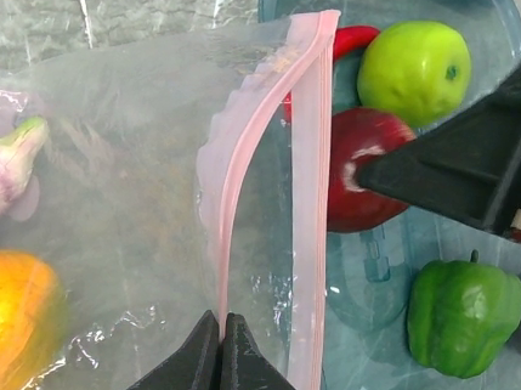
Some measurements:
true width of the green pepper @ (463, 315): 0.080 meters.
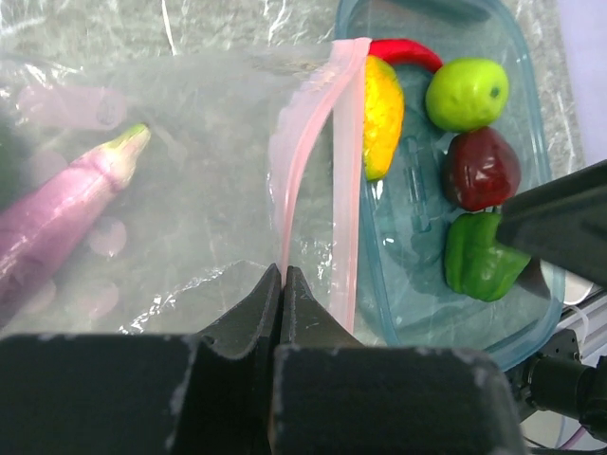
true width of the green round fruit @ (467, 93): 0.081 meters.
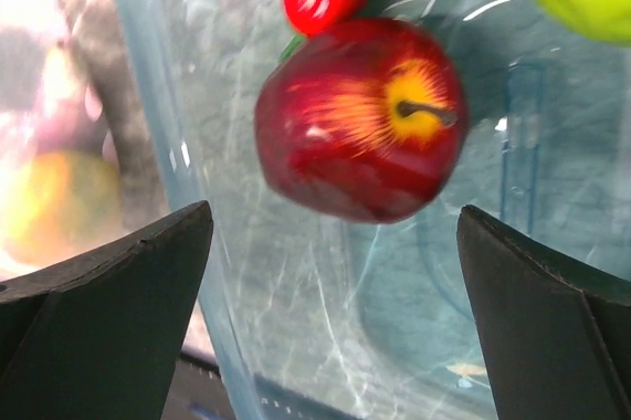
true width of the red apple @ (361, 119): 0.068 meters.
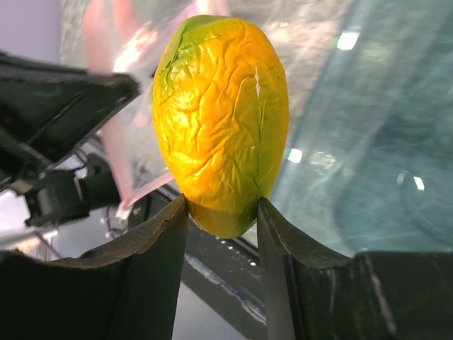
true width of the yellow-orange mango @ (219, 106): 0.059 meters.
